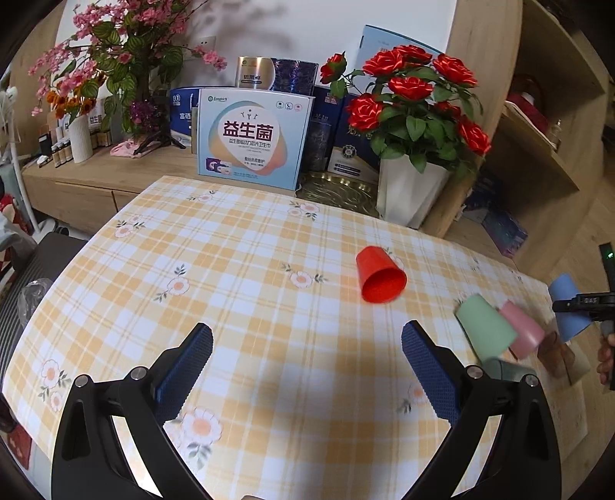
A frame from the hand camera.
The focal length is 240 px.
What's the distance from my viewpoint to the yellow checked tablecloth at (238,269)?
321 mm
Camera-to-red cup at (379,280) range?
343 mm
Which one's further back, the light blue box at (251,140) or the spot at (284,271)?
the light blue box at (251,140)
